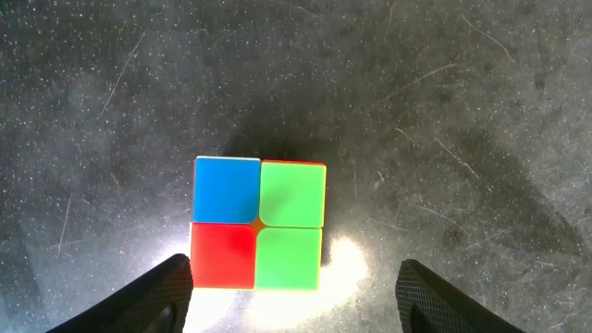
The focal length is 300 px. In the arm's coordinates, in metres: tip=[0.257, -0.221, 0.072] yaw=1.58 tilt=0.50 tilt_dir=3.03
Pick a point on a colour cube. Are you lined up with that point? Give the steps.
Colour cube: at (259, 222)
Spot straight below the gripper: (291, 244)
Error right in the picture ≈ -0.013 m
Error up in the picture ≈ 0.009 m
Picture right, in the arm's axes = (cos(yaw), sin(yaw)) = (cos(1.58), sin(1.58)) = (-0.009, 1.000)
Picture up, in the arm's axes = (-sin(yaw), cos(yaw)) = (-1.000, -0.009)
Move = error right × picture right + error up × picture up = -0.013 × (-0.009, 1.000) + 0.009 × (-1.000, -0.009) = (-0.009, -0.013) m
Goal = tip + move = (0.257, -0.221) + (-0.009, -0.013) = (0.248, -0.234) m
Length of the move = √((-0.009)² + (-0.013)²) = 0.016 m
Lined up (within 0.02 m)? 0.016 < 0.02, so yes
